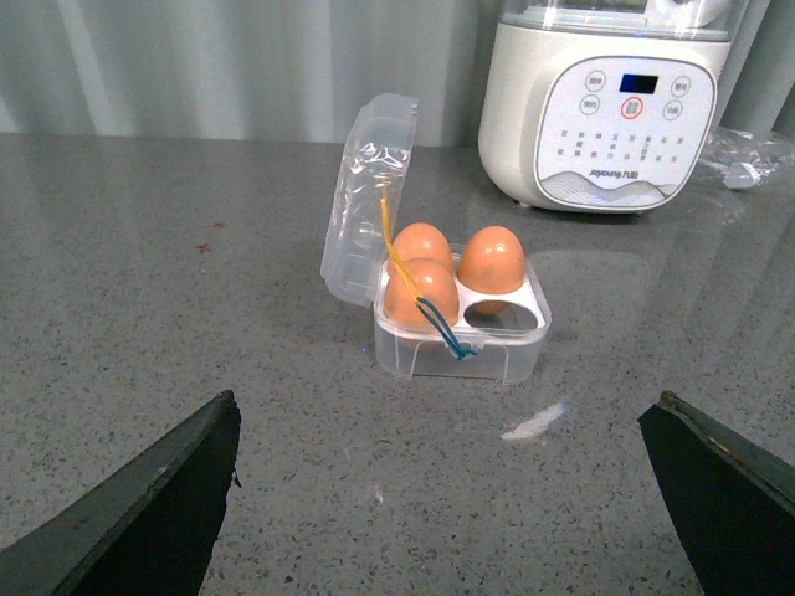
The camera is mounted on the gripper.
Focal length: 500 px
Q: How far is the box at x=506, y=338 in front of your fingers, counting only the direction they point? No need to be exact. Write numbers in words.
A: One hundred thirty-eight millimetres
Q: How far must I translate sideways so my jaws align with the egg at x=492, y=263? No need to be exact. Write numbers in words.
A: Forty-eight millimetres right
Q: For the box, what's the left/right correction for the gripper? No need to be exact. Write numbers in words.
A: Forty-eight millimetres right
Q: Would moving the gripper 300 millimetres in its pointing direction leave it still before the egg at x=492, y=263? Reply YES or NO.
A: NO
